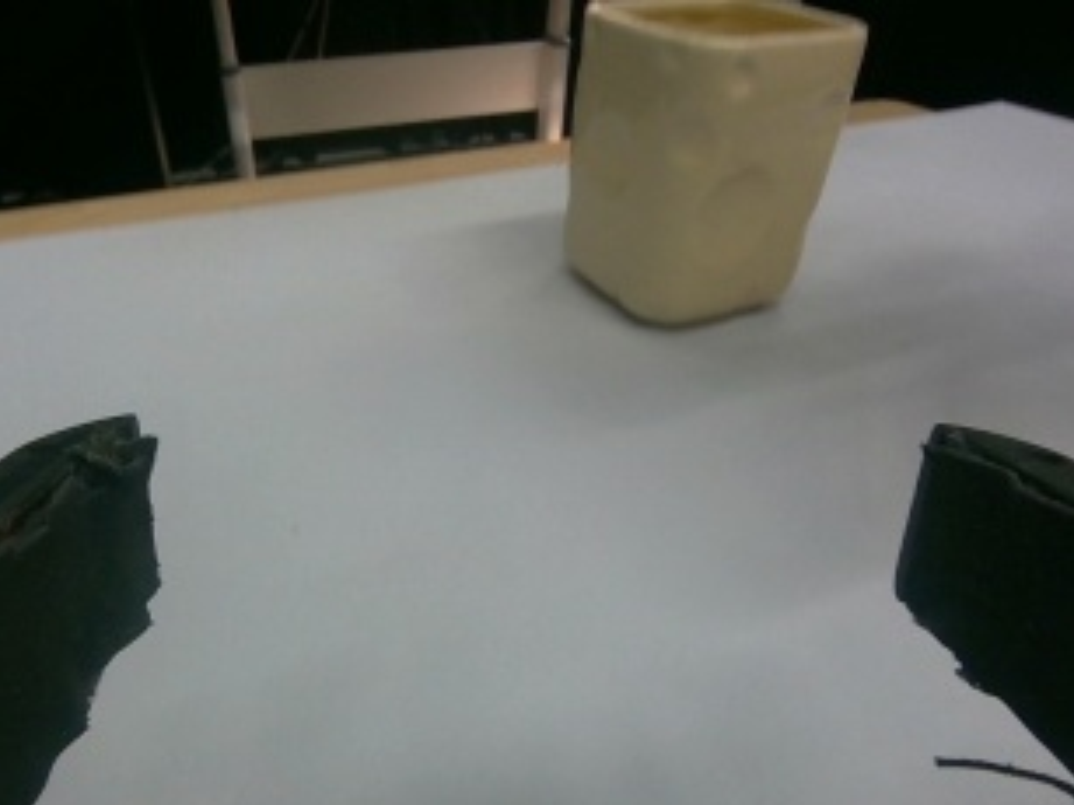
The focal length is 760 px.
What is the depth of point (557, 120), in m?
1.861
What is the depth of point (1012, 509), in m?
0.075
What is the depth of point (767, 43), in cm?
25.1
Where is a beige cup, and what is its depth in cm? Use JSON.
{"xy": [715, 78], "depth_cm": 25.1}
